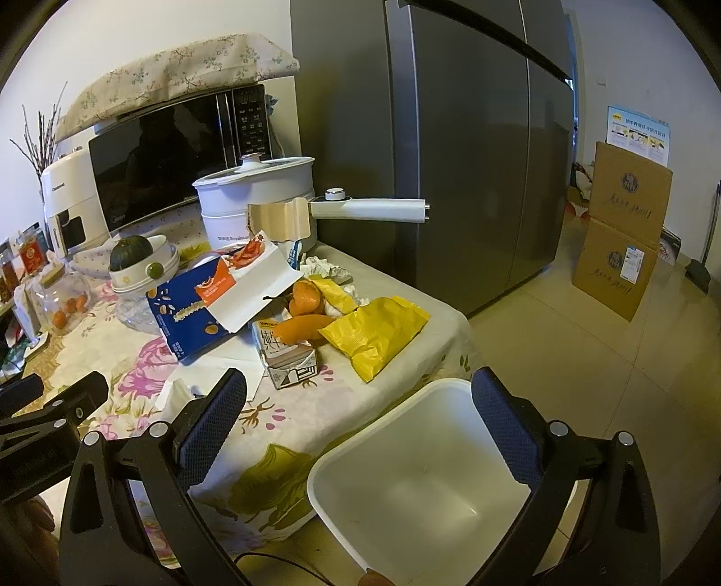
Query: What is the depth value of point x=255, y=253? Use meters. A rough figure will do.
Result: approx. 0.34 meters
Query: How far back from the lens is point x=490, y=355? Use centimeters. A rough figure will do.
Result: approx. 67 centimeters
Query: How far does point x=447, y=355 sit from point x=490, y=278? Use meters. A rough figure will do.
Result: approx. 0.50 meters
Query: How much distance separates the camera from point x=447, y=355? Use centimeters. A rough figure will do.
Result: approx. 32 centimeters
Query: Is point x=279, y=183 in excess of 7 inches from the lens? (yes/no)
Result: yes
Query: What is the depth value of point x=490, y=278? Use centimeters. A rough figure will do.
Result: approx. 73 centimeters
